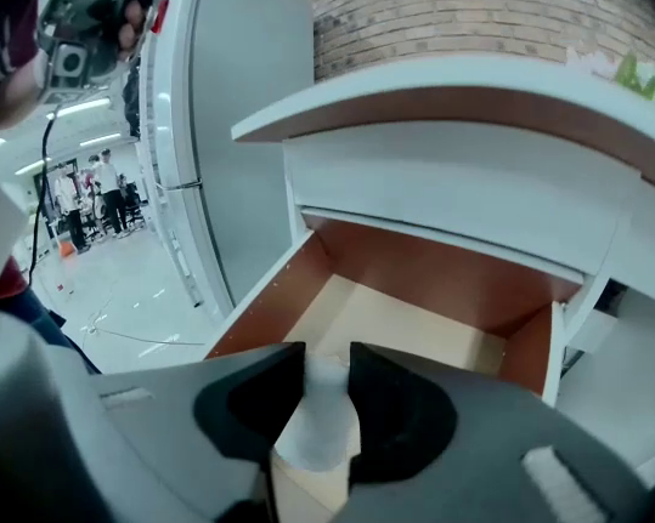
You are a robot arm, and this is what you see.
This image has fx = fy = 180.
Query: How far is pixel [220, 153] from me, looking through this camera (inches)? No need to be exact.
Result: 16 inches
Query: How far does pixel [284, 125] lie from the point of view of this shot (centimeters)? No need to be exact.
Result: 13 centimeters
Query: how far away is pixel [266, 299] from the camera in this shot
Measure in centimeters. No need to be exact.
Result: 22 centimeters
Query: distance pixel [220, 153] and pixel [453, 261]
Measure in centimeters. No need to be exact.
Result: 57 centimeters
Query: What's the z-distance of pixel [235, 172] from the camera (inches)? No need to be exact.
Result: 17 inches
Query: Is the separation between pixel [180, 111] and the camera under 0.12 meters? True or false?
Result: false
